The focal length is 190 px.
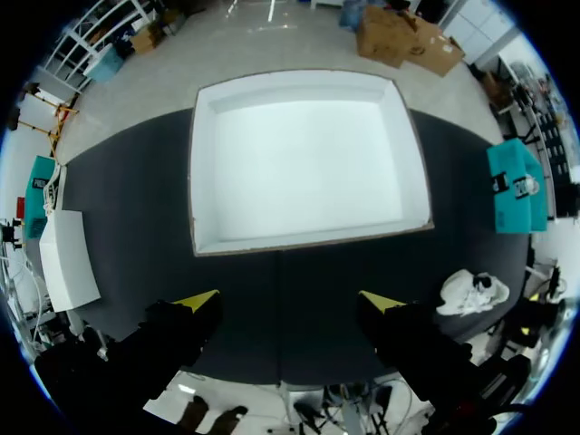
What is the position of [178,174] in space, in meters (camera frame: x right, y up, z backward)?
(-0.243, 0.105, -0.352)

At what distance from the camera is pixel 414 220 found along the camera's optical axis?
29.1 centimetres

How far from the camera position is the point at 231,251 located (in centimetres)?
25.0

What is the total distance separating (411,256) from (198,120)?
493mm

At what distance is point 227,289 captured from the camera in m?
0.35

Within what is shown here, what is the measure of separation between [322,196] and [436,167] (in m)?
0.31

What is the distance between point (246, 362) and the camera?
0.35 m

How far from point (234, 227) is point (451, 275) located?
51.4cm

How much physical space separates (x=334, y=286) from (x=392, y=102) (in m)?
0.39

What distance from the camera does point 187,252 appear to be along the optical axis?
0.35 meters

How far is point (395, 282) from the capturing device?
351mm

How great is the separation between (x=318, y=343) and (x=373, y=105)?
1.788ft

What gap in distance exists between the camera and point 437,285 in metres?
0.35

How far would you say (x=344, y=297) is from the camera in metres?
0.35

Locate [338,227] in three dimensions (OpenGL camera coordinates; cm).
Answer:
(8.6, -0.9, -34.9)

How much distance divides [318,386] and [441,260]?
0.44 m

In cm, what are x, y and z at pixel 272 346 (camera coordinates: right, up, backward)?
(-4.2, -26.7, -35.1)

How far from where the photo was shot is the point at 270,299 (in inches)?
13.81
